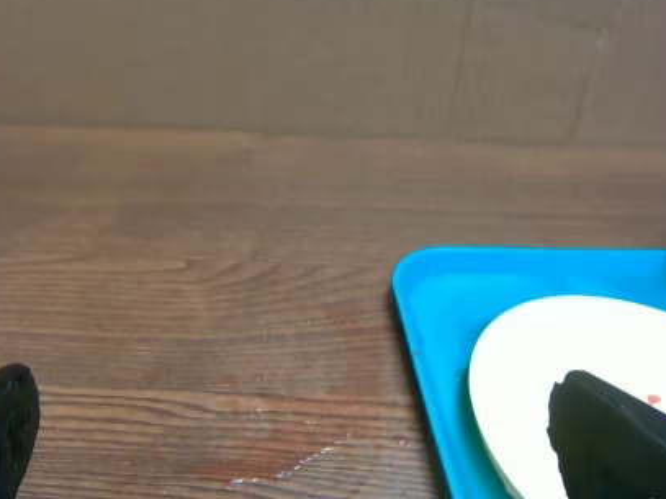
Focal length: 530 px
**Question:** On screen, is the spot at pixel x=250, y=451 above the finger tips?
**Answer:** no

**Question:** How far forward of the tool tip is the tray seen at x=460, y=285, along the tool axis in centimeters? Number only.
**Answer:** 25

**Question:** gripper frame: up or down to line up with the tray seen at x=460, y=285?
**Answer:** down

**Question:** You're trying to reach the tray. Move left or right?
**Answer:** right

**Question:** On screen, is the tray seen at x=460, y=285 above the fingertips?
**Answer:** yes

